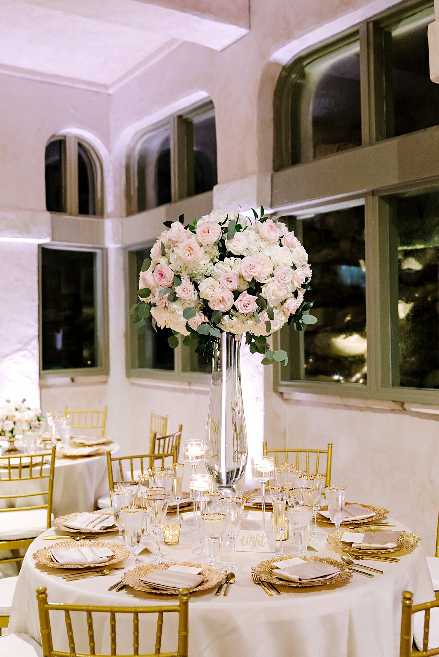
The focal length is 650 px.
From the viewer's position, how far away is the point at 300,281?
2.43 m

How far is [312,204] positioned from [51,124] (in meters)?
3.26

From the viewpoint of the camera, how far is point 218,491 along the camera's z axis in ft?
7.91

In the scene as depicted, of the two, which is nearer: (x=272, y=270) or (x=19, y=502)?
(x=272, y=270)

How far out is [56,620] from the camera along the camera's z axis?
1.96 m

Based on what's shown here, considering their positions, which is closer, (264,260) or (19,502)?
(264,260)

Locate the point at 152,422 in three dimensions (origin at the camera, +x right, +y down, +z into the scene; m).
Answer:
(-0.54, 0.76, 5.24)

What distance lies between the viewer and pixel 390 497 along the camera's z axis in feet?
13.3

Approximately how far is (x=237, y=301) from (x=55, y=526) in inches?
44.1

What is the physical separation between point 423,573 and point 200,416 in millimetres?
3777

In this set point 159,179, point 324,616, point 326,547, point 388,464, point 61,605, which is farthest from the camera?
point 159,179

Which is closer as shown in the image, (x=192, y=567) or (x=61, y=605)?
(x=61, y=605)

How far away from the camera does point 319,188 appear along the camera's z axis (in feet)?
14.7

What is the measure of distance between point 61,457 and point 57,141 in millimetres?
3918

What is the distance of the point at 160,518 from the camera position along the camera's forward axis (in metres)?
2.09

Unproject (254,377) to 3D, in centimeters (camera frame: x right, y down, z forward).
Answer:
(27, 38, 500)

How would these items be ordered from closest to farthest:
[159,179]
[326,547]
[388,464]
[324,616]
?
[324,616], [326,547], [388,464], [159,179]

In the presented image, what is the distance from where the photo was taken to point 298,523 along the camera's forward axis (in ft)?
6.68

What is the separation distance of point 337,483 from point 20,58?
4833 mm

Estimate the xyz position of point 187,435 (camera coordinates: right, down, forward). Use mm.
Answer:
(-300, 991, 6003)

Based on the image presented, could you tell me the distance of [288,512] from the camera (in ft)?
6.89

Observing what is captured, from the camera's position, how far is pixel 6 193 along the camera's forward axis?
6.26m

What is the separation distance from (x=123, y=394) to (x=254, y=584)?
5152mm
